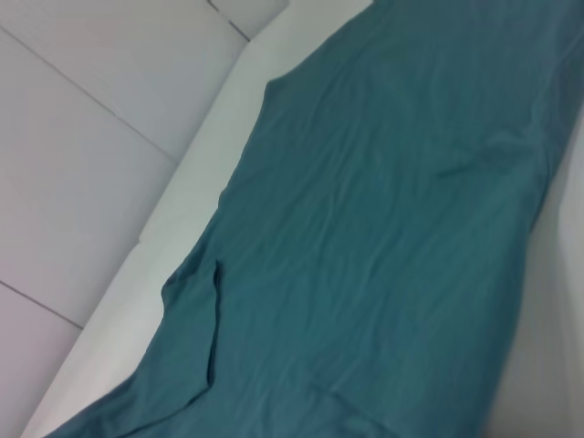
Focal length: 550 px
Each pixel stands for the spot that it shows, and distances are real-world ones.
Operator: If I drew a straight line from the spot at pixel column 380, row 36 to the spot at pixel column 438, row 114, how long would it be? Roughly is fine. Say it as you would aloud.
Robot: twenty-five centimetres
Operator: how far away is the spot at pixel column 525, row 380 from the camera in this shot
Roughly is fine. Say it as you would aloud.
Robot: twenty-seven centimetres
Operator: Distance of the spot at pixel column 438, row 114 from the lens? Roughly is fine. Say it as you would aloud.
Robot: forty-five centimetres
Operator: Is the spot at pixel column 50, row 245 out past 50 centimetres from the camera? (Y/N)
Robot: Y
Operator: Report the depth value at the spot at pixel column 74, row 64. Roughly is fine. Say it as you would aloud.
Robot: one hundred eight centimetres
